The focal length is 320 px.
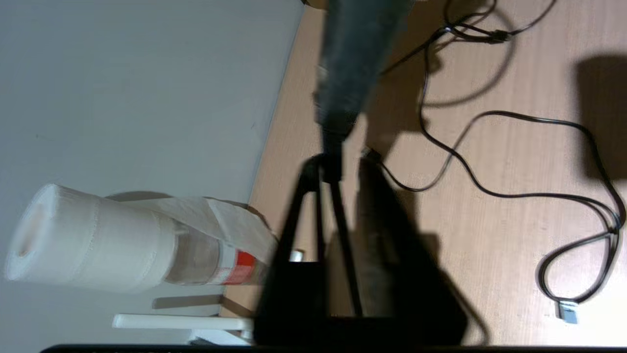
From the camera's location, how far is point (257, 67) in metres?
0.500

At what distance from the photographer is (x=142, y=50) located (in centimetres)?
35.2

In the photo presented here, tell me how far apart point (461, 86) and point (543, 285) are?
0.771 ft

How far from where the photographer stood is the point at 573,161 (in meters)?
0.307

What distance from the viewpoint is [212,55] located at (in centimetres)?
42.8

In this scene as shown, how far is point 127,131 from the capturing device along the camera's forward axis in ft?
1.129

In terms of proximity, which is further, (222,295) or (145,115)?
(222,295)

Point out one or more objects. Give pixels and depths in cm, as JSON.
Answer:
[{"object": "paper-wrapped bottle", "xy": [122, 245], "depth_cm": 26.2}]

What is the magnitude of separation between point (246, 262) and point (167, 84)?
233mm

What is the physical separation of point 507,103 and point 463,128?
0.051 metres

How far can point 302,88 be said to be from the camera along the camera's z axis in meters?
0.529

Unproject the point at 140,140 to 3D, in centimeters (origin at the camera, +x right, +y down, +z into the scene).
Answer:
(-19.4, -4.8, 35.7)

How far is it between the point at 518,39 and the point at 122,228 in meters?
0.456

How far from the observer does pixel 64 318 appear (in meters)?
0.310

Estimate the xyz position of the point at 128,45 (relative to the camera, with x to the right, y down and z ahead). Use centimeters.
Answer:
(-19.9, -14.6, 33.9)

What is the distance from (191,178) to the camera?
0.416 meters

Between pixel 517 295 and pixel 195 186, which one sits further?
pixel 195 186
